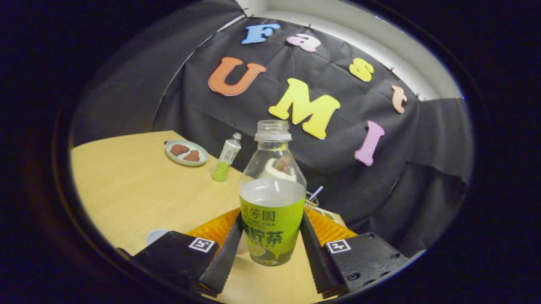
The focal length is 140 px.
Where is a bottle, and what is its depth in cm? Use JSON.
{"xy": [273, 180], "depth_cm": 10.3}
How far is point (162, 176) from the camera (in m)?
0.276
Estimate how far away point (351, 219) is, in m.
0.752
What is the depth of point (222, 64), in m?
0.590
